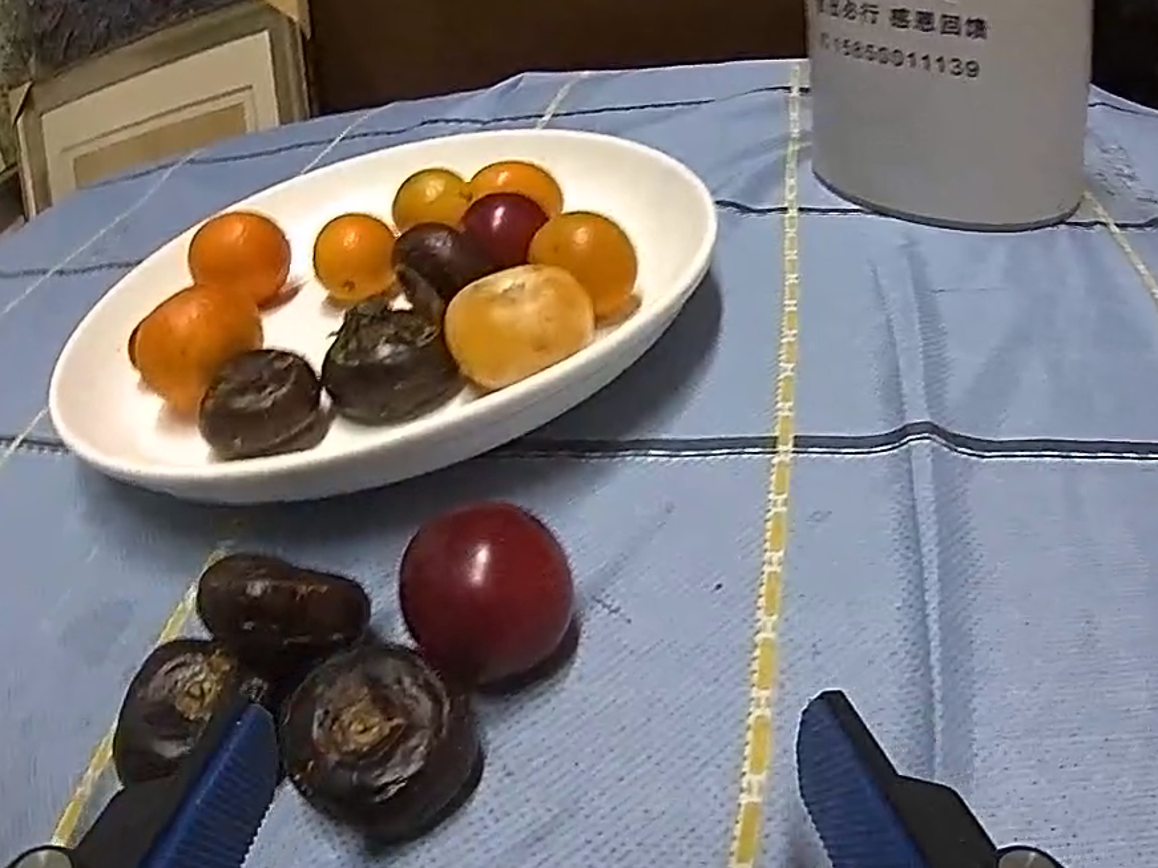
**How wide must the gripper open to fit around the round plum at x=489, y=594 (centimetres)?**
4cm

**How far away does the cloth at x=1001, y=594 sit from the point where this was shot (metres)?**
0.17m

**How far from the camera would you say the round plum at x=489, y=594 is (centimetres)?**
17cm

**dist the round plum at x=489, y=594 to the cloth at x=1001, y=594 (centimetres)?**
12cm

